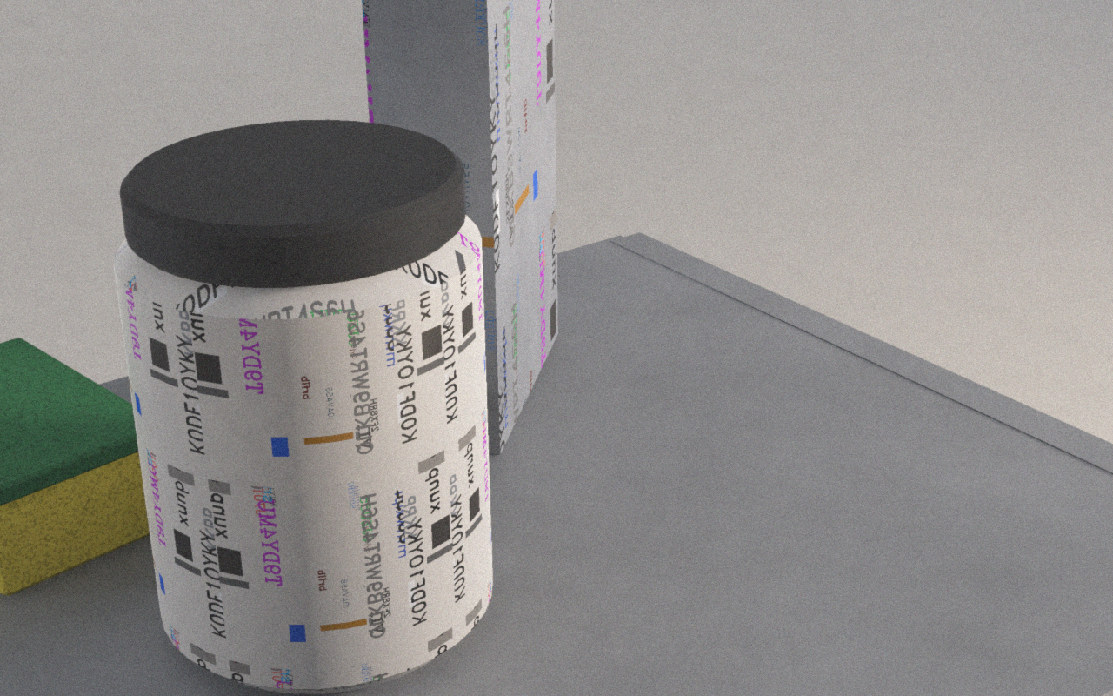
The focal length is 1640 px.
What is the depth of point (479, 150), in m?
0.483
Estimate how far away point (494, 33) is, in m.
0.475
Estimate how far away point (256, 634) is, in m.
0.401
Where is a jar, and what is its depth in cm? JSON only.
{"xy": [309, 399], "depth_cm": 37.3}
